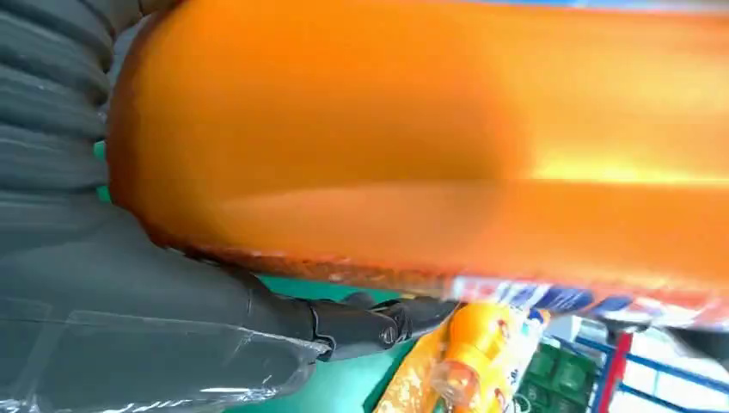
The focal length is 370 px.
What distance is the spot at pixel column 487, row 396 from the camera at?
19.0 in
Not the pixel distance, the real one: how far is the spot at pixel column 487, row 396 from the spot at pixel column 539, row 321?
7.0 in
The spot at pixel column 539, row 321 is how far from the camera?
23.4 in
